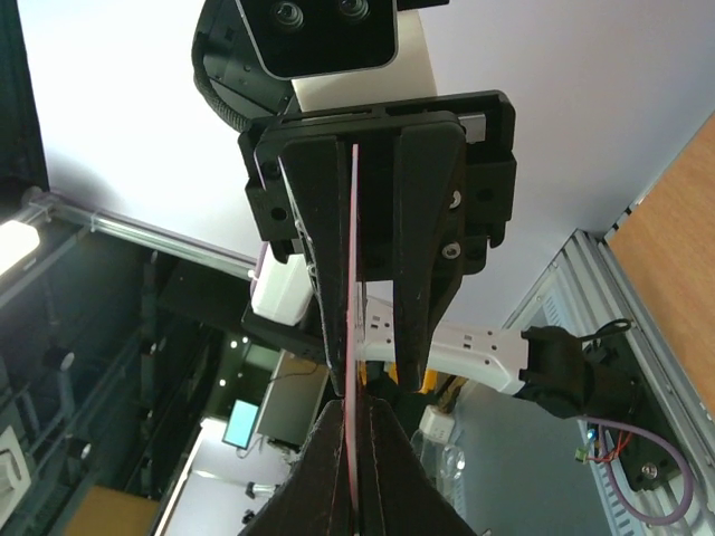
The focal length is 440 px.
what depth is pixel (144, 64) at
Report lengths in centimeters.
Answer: Roughly 64.9 centimeters.
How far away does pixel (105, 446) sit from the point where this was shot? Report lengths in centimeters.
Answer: Roughly 437.2 centimeters.
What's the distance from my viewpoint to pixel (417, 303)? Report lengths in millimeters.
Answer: Pixel (417, 303) sits about 110 millimeters away.
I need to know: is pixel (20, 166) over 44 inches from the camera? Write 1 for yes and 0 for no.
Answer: 1
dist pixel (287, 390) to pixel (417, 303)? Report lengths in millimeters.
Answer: My estimate is 945 millimeters.
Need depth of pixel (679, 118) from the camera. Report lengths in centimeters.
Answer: Roughly 61.1 centimeters.
